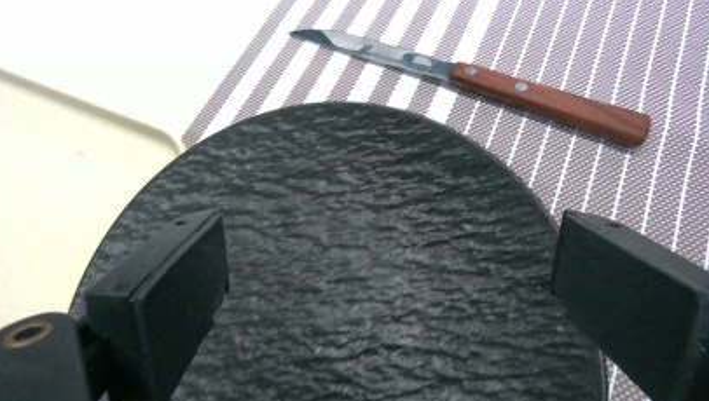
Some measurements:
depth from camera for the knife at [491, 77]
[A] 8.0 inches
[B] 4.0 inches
A
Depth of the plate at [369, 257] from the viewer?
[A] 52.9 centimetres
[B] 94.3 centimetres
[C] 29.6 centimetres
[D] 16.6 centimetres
D
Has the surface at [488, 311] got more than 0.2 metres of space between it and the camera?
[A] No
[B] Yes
A
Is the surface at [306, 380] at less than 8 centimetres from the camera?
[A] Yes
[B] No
B
